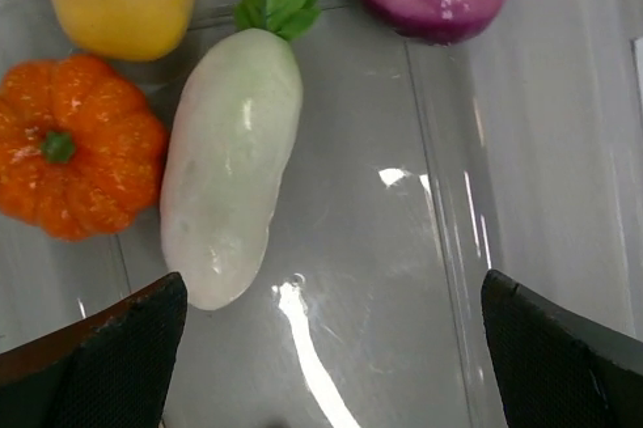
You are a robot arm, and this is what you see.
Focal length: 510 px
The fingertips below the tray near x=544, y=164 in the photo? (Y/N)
Y

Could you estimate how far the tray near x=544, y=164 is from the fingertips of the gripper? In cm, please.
21.0 cm

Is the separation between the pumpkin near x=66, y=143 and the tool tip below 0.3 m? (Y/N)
Y

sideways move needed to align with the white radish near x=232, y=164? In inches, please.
1.7 in to the left

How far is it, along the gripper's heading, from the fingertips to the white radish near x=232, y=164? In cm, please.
7.5 cm

